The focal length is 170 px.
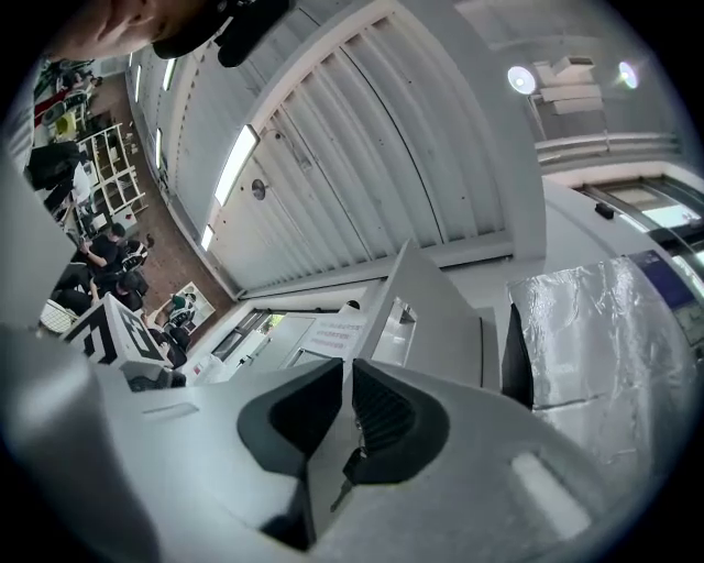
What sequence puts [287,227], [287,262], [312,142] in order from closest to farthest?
[312,142] < [287,227] < [287,262]

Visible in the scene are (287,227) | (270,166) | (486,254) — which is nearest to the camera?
(486,254)

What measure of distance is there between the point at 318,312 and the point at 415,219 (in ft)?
5.398

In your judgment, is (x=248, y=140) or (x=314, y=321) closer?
(x=314, y=321)

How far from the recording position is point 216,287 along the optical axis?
149.94 inches

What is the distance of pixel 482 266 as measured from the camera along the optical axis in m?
0.992

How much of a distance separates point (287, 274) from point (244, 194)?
1369 millimetres

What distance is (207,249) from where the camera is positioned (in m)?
2.938

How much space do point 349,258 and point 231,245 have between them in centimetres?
274.3

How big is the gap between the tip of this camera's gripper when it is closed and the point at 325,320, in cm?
53.3

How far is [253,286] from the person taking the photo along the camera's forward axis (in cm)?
372.1

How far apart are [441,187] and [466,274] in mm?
643

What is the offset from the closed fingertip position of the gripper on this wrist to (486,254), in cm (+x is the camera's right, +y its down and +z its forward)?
(96.6, -21.9, 85.6)

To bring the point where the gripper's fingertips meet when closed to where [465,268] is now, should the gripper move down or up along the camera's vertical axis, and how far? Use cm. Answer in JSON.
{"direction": "up", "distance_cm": 12.2}

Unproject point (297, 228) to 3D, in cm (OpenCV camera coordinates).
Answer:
(-61.4, -59.6, 188.2)

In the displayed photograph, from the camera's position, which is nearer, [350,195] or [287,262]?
[350,195]

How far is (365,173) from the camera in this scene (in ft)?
3.887

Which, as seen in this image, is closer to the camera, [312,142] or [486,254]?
[486,254]

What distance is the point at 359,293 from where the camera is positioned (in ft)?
5.335

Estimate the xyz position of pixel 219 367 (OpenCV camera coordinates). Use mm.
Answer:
(-1288, 890, 1284)

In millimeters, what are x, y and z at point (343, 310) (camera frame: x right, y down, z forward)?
(-23, 130, 661)

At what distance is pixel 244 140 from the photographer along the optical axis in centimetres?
100.4

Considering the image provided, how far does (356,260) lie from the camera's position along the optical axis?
178.7 centimetres

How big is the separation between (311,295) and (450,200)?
1.762 metres

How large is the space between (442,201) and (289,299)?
7.554ft

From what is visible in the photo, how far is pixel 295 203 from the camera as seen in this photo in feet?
5.476

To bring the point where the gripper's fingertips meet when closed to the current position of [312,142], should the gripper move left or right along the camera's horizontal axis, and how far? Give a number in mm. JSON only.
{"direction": "left", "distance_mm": 303}
